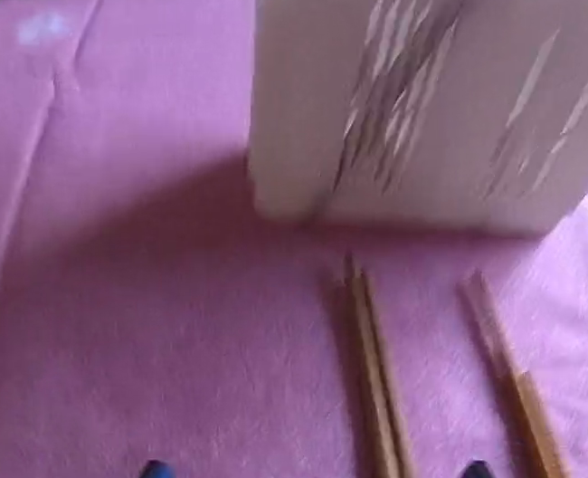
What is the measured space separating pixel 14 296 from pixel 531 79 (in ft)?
0.62

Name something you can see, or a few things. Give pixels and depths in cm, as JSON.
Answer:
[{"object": "white utensil holder", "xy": [467, 42], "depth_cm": 15.2}, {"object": "purple tablecloth", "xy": [51, 331], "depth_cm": 17.5}]

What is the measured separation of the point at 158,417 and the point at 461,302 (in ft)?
0.38

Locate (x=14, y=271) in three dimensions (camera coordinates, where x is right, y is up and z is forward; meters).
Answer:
(-0.105, -0.009, 0.190)

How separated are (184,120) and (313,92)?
0.10 metres

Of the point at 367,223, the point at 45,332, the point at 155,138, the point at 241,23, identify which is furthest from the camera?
the point at 241,23

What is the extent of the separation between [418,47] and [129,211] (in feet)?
0.41

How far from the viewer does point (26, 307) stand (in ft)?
0.59

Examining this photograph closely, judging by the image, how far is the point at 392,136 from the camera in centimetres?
18.2

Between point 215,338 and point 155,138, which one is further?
point 155,138

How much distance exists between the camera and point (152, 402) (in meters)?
0.16

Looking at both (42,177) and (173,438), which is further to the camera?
(42,177)

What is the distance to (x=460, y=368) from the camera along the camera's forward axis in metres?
0.18

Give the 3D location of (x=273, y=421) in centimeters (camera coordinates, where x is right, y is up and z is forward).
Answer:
(-0.6, -5.5, 16.2)

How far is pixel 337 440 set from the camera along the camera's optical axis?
0.523 feet

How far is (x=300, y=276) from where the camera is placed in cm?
19.8

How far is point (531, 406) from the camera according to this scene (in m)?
0.17

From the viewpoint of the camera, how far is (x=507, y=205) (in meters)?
0.21
